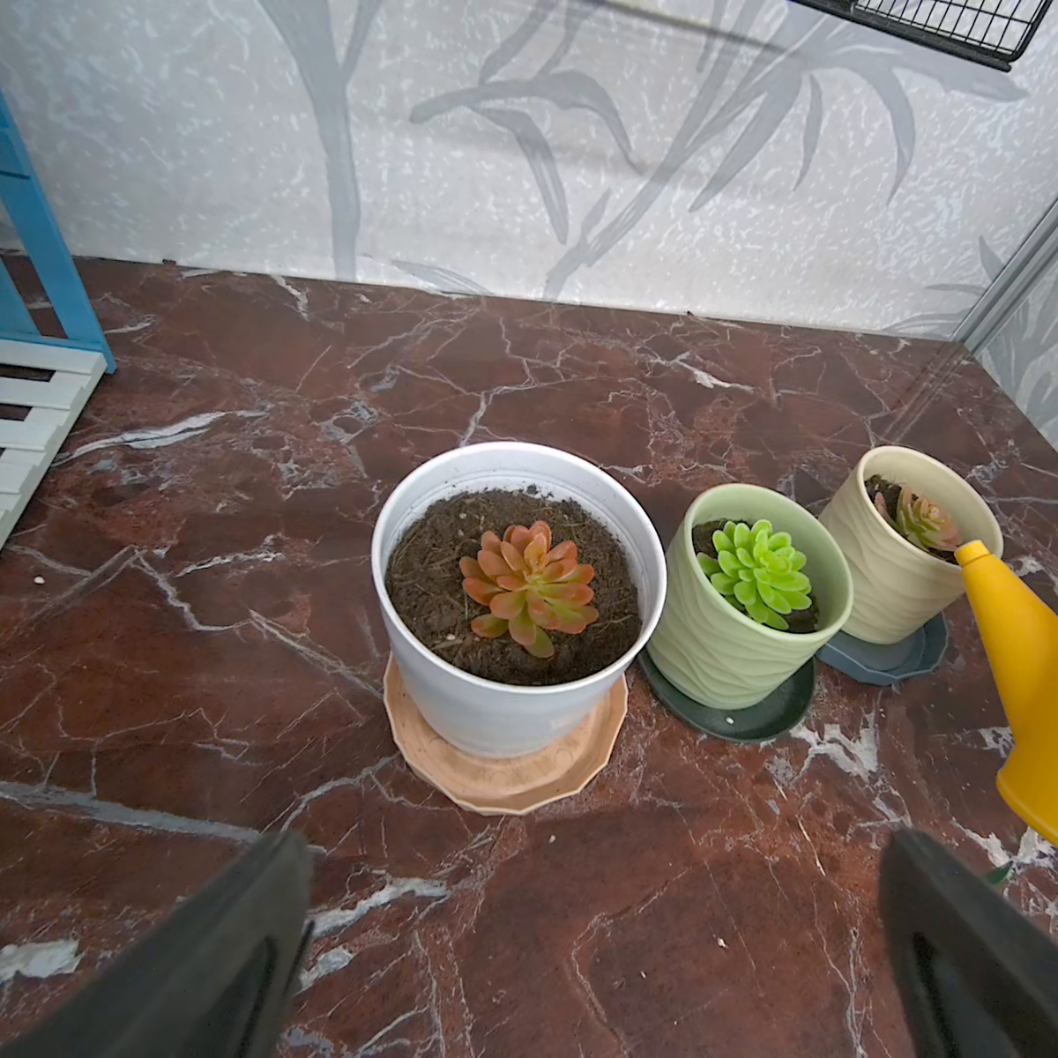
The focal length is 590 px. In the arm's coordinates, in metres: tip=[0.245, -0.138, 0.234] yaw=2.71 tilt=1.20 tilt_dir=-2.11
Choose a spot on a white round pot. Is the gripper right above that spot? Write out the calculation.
White round pot: at (506, 706)
Going straight down, the gripper lands at: (455, 996)
Error right in the picture: about -0.002 m
Error up in the picture: about 0.076 m
Picture right, in the arm's axes = (cos(yaw), sin(yaw)) = (cos(2.71), sin(2.71)) = (-0.908, 0.418)
Picture up, in the arm's axes = (-sin(yaw), cos(yaw)) = (-0.418, -0.908)
Move = error right * picture right + error up * picture up = -0.002 * (-0.908, 0.418) + 0.076 * (-0.418, -0.908) = (-0.030, -0.070) m
New position = tip + move = (0.245, -0.138) + (-0.030, -0.070) = (0.215, -0.208) m
Length of the move = sqrt((-0.030)^2 + (-0.070)^2) = 0.076 m
Lined up (within 0.02 m)? 0.076 >= 0.02, so no
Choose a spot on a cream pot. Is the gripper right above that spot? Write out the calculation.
Cream pot: at (882, 586)
Going straight down, the gripper lands at: (455, 996)
Error right in the picture: about 0.240 m
Error up in the picture: about 0.202 m
Picture right, in the arm's axes = (cos(yaw), sin(yaw)) = (cos(2.71), sin(2.71)) = (-0.908, 0.418)
Picture up, in the arm's axes = (-sin(yaw), cos(yaw)) = (-0.418, -0.908)
Move = error right * picture right + error up * picture up = 0.240 * (-0.908, 0.418) + 0.202 * (-0.418, -0.908) = (-0.302, -0.083) m
New position = tip + move = (0.245, -0.138) + (-0.302, -0.083) = (-0.057, -0.221) m
Length of the move = sqrt((-0.302)^2 + (-0.083)^2) = 0.313 m
Lined up (within 0.02 m)? 0.313 >= 0.02, so no
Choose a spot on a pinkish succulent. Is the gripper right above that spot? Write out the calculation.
Pinkish succulent: at (924, 521)
Going straight down, the gripper lands at: (455, 996)
Error right in the picture: about 0.266 m
Error up in the picture: about 0.237 m
Picture right, in the arm's axes = (cos(yaw), sin(yaw)) = (cos(2.71), sin(2.71)) = (-0.908, 0.418)
Picture up, in the arm's axes = (-sin(yaw), cos(yaw)) = (-0.418, -0.908)
Move = error right * picture right + error up * picture up = 0.266 * (-0.908, 0.418) + 0.237 * (-0.418, -0.908) = (-0.341, -0.104) m
New position = tip + move = (0.245, -0.138) + (-0.341, -0.104) = (-0.096, -0.242) m
Length of the move = sqrt((-0.341)^2 + (-0.104)^2) = 0.357 m
Lined up (within 0.02 m)? 0.357 >= 0.02, so no
